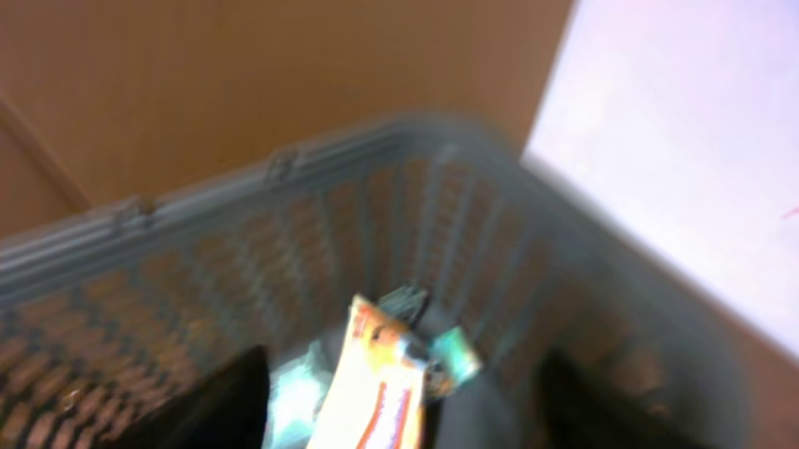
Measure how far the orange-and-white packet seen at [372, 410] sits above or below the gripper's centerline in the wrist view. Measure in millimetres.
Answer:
Down 249 millimetres
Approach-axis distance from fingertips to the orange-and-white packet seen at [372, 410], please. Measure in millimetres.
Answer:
191 millimetres
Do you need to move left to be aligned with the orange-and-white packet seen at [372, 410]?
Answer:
Yep
